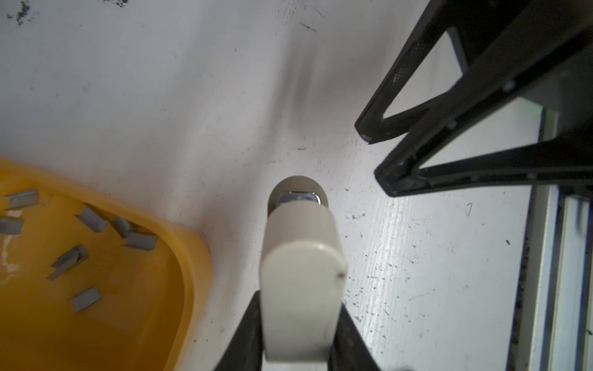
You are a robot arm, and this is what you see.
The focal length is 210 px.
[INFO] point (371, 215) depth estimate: 20.1 cm.
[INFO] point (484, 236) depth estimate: 19.9 cm.
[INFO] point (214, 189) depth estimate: 20.4 cm.
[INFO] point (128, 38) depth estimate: 22.5 cm.
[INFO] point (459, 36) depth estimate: 9.8 cm.
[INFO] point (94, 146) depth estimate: 20.9 cm.
